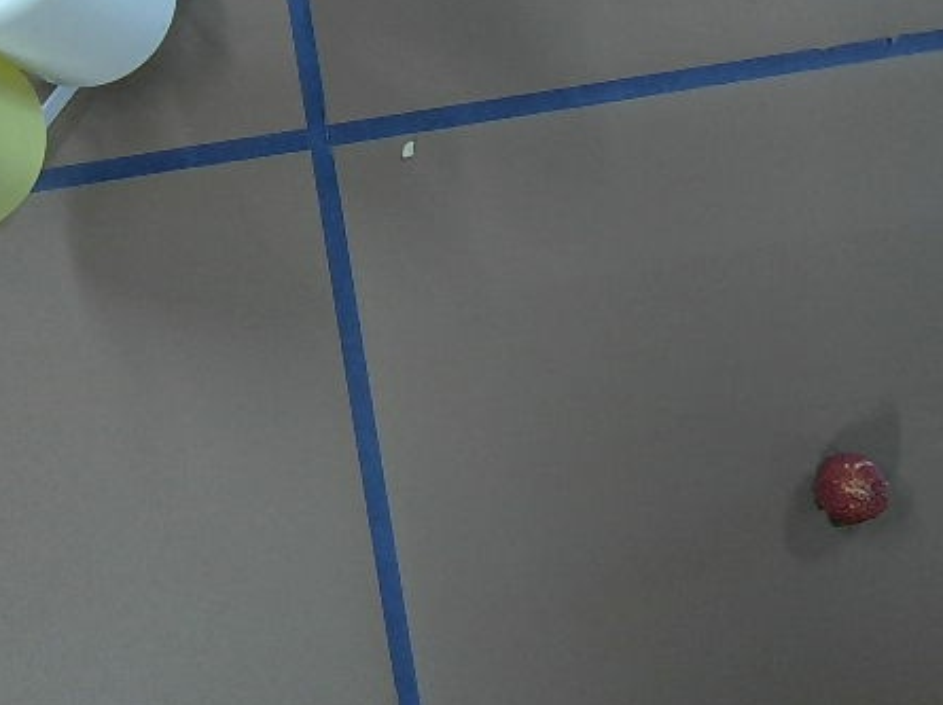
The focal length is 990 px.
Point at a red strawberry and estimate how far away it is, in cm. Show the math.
Location: (848, 483)
Opposite edges: (814, 490), (886, 490)
Apparent span = 886 - 814 = 72 px
Physical span ~ 2.9 cm
Depth = focal length * physical span / apparent span = 990 * 2.9 / 72 = 39.9 cm
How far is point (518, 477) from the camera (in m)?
0.442
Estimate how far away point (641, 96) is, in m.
0.448
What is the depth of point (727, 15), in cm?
45.0
